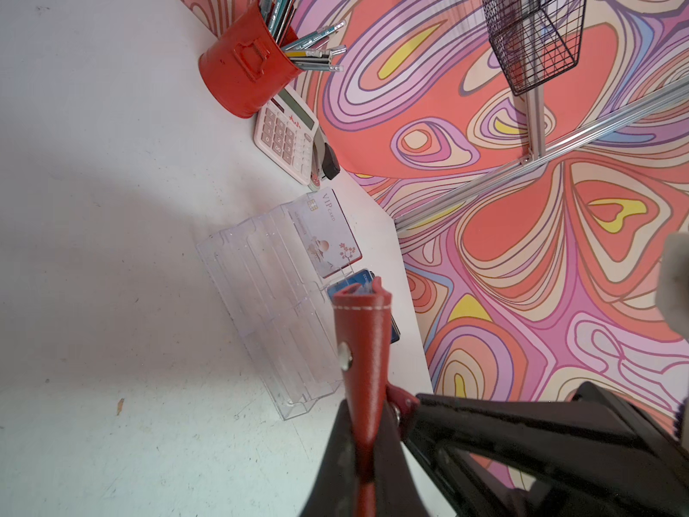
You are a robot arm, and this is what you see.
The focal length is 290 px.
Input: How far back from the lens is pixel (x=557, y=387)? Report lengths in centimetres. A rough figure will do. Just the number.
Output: 62
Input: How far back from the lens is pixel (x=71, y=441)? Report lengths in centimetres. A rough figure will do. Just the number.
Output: 18
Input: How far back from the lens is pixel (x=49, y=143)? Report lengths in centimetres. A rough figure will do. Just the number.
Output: 23
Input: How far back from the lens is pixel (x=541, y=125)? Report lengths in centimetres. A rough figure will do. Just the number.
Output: 69
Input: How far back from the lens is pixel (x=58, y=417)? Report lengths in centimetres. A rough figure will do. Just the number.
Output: 18
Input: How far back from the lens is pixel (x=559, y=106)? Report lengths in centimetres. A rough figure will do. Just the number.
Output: 67
